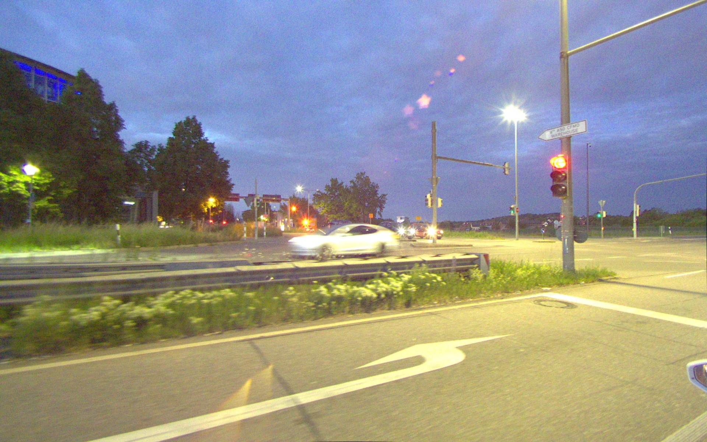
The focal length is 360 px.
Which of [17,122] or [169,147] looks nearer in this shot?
[17,122]

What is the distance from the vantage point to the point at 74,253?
14.5 metres

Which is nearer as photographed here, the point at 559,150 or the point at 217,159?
the point at 559,150

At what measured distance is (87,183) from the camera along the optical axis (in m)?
28.5

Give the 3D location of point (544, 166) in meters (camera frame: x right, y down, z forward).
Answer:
(5.69, -1.67, 10.95)

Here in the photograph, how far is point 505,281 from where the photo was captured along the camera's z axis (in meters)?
8.29

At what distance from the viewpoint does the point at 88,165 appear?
88.9 feet

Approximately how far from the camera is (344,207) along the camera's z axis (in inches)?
3136

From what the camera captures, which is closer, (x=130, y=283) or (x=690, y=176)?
(x=130, y=283)

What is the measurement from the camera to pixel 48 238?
15181 millimetres

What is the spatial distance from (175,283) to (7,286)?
184 centimetres

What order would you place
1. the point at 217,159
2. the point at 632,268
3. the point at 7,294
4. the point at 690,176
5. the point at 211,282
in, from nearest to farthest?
1. the point at 7,294
2. the point at 211,282
3. the point at 632,268
4. the point at 690,176
5. the point at 217,159

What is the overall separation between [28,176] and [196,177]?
17.9m

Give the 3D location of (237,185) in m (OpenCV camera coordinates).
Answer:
(-13.70, -4.26, 41.71)

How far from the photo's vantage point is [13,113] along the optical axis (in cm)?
2110

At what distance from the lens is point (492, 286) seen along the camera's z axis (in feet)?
27.1

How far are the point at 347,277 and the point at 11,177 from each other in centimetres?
2391

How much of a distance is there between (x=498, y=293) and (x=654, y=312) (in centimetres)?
267

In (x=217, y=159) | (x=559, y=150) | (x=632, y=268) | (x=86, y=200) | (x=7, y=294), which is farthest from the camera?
(x=217, y=159)

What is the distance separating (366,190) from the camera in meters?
69.4

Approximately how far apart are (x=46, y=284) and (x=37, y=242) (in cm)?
1394

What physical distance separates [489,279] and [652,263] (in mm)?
10409

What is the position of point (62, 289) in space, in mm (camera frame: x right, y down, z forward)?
(-3584, 771, 4426)
